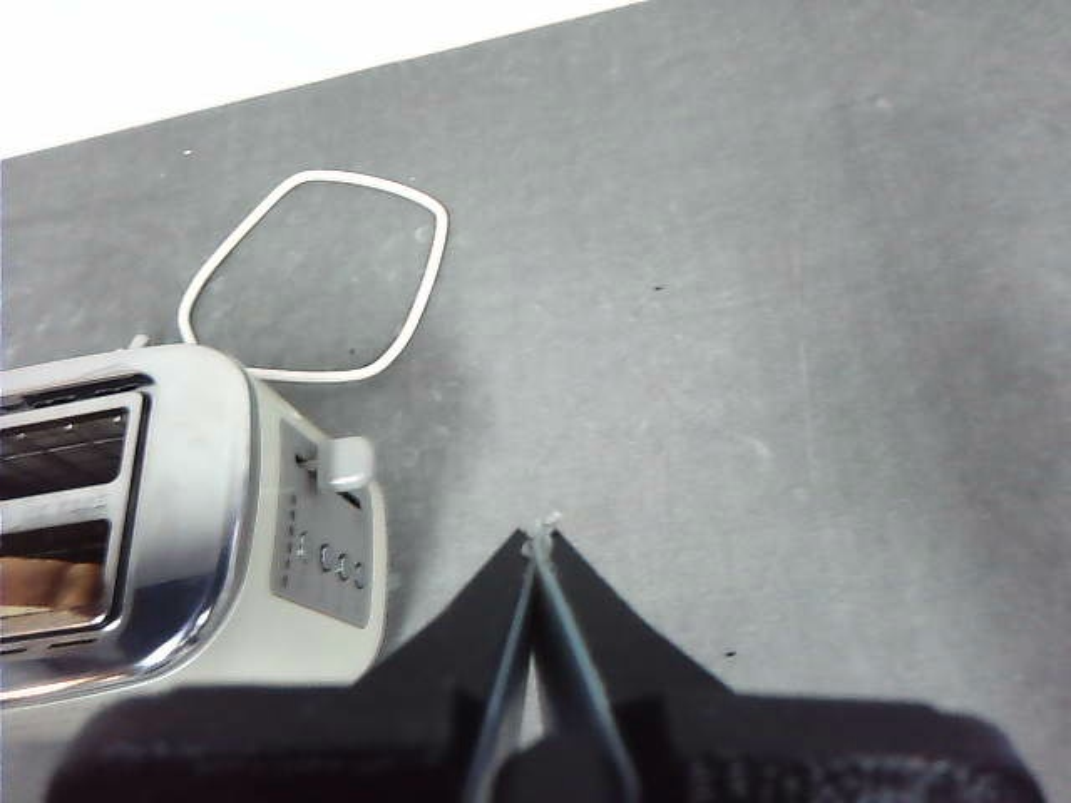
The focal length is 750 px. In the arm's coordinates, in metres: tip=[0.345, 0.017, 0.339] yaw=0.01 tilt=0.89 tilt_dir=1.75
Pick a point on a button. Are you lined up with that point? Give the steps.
Button: at (347, 464)
Going straight down, the gripper lands at: (659, 728)
Offset right in the image ≈ -0.130 m
Offset up in the image ≈ 0.100 m
Image right, in the arm's axes = (cos(yaw), sin(yaw)) = (cos(0.01), sin(0.01)) = (1.000, 0.010)
Image up, in the arm's axes = (-sin(yaw), cos(yaw)) = (-0.010, 1.000)
Move = offset right × image right + offset up × image up = -0.130 × (1.000, 0.010) + 0.100 × (-0.010, 1.000) = (-0.131, 0.099) m
New position = tip + move = (0.345, 0.017) + (-0.131, 0.099) = (0.214, 0.116) m
Length of the move = √((-0.131)² + 0.099²) = 0.164 m
Lined up (within 0.02 m)? 0.164 ≥ 0.02, so no
